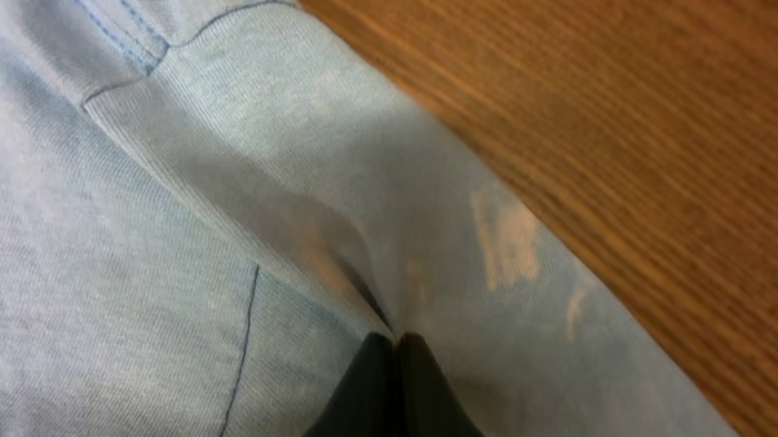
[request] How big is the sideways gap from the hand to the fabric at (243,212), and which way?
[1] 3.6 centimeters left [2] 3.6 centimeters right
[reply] 1
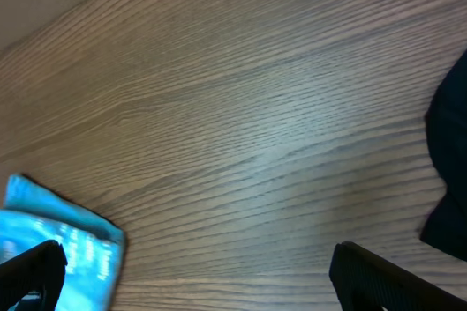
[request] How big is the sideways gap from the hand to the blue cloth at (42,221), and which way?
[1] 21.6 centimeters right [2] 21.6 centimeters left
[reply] 2
